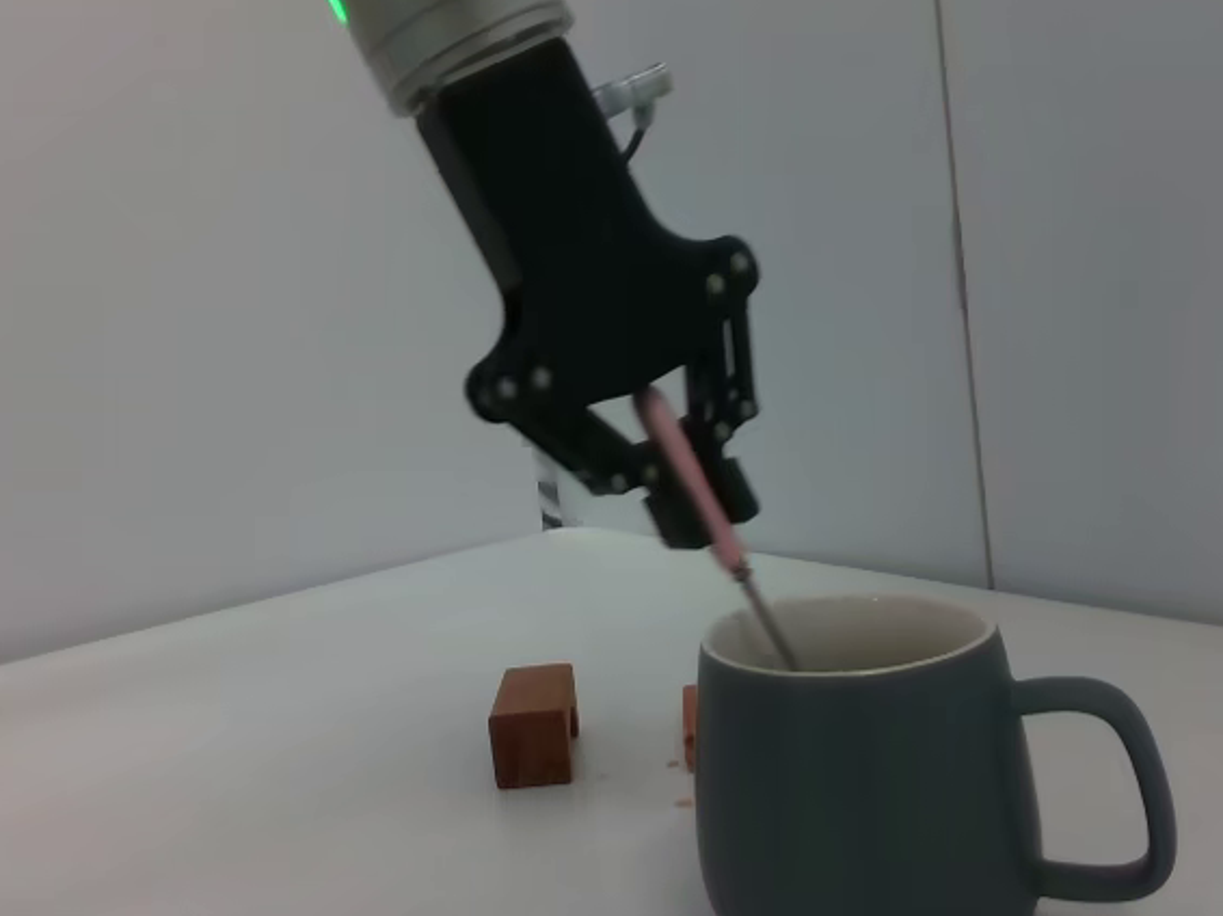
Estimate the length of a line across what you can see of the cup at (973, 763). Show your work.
Actual size ≈ 11.9 cm
Edge pixels: (696, 763), (1161, 763)
Apparent size = 1161 − 696 = 465 px
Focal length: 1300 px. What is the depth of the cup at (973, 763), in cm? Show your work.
Distance = focal length × actual size / apparent size = 1300 × 11.9 / 465 = 33.3 cm
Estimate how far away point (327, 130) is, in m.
0.933
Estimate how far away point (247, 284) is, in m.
0.906
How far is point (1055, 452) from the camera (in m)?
0.677
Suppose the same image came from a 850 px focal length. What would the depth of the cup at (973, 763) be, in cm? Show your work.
Distance = focal length × actual size / apparent size = 850 × 11.9 / 465 = 21.8 cm
